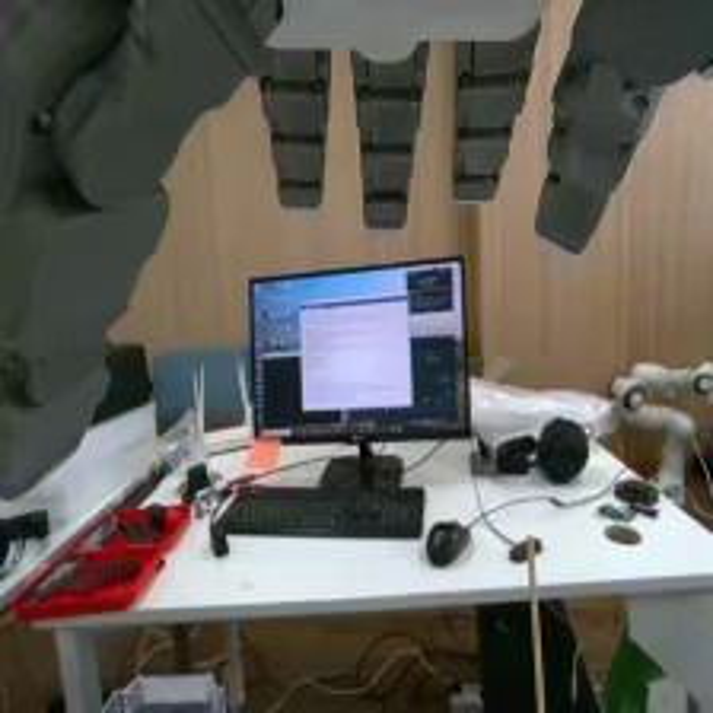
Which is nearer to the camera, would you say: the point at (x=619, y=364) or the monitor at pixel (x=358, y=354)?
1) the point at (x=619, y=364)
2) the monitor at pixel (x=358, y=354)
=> 2
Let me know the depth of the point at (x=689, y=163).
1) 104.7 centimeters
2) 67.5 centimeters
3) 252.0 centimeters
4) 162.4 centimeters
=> 3
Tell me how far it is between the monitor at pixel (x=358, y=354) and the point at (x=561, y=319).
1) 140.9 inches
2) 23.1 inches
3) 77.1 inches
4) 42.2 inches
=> 3
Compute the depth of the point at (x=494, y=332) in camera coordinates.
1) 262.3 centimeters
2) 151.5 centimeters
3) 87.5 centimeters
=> 1
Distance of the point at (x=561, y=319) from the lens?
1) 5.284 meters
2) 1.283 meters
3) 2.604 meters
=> 3
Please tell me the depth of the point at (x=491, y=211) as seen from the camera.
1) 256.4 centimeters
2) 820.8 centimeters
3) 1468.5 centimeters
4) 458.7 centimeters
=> 1
